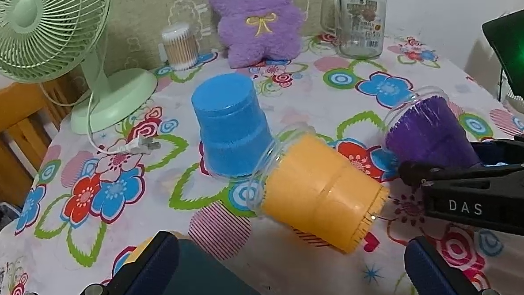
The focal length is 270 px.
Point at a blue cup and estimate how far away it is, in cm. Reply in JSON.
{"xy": [234, 133], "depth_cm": 21.5}
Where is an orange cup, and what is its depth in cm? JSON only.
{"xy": [305, 185], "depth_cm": 16.8}
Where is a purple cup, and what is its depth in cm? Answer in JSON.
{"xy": [423, 132], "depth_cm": 18.6}
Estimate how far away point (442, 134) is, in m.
0.18
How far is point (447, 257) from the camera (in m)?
0.17
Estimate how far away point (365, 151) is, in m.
0.27
